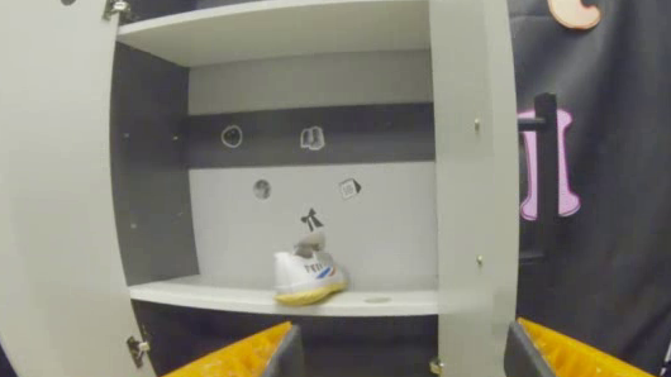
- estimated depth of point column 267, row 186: 76.8cm
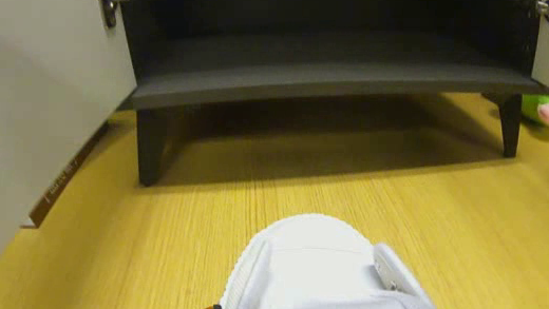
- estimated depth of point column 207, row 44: 40.7cm
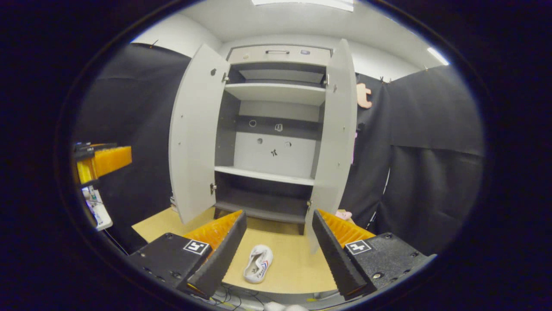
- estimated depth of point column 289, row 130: 79.3cm
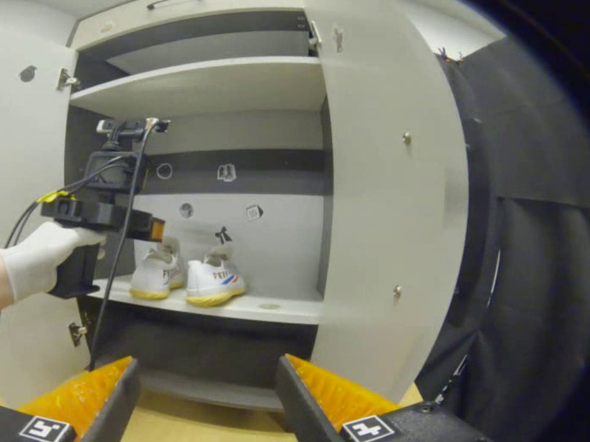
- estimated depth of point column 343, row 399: 9.4cm
